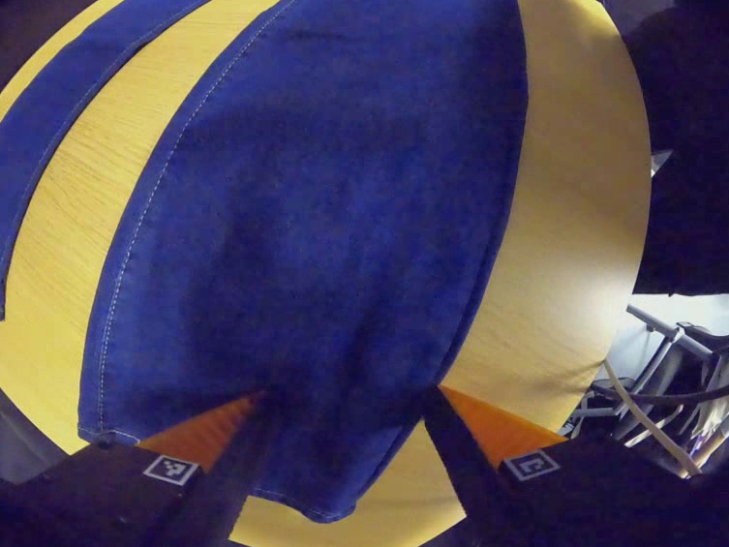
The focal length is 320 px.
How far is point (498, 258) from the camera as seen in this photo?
0.476 feet

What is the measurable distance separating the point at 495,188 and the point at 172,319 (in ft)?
0.59

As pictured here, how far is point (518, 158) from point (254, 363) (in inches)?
7.25

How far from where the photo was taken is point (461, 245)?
14.3cm

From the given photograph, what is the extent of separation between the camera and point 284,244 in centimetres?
13.7

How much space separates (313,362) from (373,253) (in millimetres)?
64

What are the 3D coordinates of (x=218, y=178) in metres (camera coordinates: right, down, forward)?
(-0.073, -0.054, 0.136)

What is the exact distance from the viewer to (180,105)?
0.13 m

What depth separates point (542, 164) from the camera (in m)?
0.15

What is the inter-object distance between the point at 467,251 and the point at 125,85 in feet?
0.81

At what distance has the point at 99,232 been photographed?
12.6cm

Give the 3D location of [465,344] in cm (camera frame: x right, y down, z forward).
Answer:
(4.9, 3.9, 14.2)

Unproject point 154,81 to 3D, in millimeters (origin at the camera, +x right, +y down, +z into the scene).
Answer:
(-132, -136, 125)

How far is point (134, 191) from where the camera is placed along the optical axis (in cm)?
13.0

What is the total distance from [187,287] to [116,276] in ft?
0.16

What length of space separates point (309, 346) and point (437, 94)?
0.546 feet

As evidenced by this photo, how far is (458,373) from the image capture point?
0.467ft

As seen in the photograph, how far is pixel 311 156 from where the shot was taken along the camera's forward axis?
13.9 centimetres
